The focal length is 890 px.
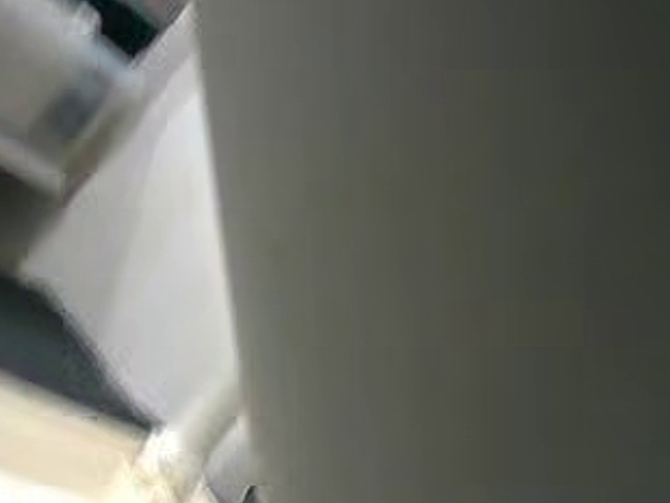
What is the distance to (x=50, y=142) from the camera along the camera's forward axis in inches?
37.65

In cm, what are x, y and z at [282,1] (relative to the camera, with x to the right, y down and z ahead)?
(-0.2, -1.1, 4.0)

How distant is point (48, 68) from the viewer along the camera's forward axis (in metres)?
0.969

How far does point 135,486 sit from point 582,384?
23.76 inches

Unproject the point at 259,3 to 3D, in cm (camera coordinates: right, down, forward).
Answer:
(-0.3, -1.1, 4.1)

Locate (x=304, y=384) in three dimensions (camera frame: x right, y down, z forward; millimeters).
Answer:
(-1, 7, 45)

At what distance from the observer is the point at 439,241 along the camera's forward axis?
0.038 m

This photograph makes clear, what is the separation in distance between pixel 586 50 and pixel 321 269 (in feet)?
0.052

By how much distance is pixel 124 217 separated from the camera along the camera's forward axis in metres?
0.894

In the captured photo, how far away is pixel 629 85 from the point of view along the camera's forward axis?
33mm

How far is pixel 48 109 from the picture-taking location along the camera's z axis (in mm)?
974

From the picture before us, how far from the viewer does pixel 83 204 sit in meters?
0.919

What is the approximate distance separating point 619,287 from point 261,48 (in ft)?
0.063

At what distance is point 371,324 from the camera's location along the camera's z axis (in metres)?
0.041

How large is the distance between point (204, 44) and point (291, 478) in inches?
0.90

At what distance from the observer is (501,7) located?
3.4 centimetres

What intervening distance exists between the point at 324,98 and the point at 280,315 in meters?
0.012
